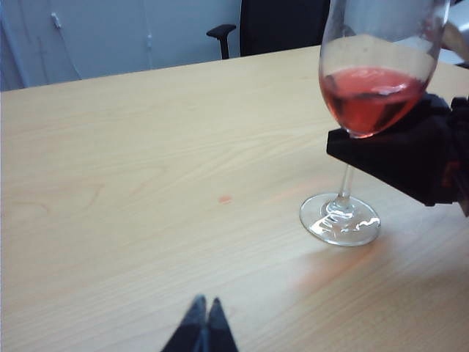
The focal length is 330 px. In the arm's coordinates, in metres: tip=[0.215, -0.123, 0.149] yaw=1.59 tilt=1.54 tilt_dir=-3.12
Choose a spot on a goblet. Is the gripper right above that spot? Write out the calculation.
Goblet: at (369, 95)
Spot straight below the gripper: below the image
Gap right in the image ~ 0.086 m
Gap up in the image ~ 0.136 m
Image right, in the arm's axes = (cos(yaw), sin(yaw)) = (cos(1.59), sin(1.59)) = (-0.019, 1.000)
Image up, in the arm's axes = (-sin(yaw), cos(yaw)) = (-1.000, -0.019)
Move = gap right * image right + gap up * image up = 0.086 * (-0.019, 1.000) + 0.136 * (-1.000, -0.019) = (-0.138, 0.083) m
New position = tip + move = (0.215, -0.123) + (-0.138, 0.083) = (0.077, -0.040) m
Length of the move = sqrt((-0.138)**2 + 0.083**2) = 0.161 m
Lined up (within 0.02 m)? 0.161 >= 0.02, so no
